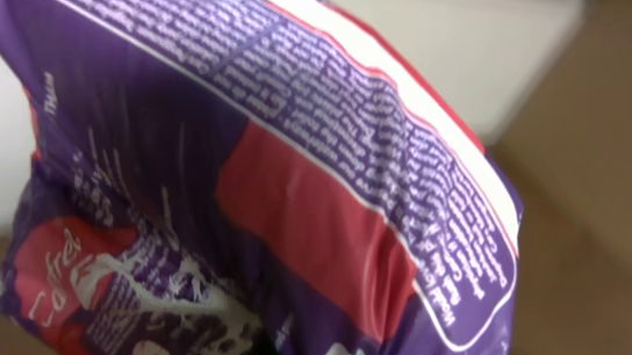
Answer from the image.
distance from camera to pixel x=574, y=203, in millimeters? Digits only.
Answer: 840
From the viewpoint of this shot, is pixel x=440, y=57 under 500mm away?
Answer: no
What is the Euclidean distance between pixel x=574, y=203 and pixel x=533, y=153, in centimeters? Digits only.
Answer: 14.3
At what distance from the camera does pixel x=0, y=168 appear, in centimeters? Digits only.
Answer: 43.8
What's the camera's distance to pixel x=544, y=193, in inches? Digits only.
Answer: 33.7
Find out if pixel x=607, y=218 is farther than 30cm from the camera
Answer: yes
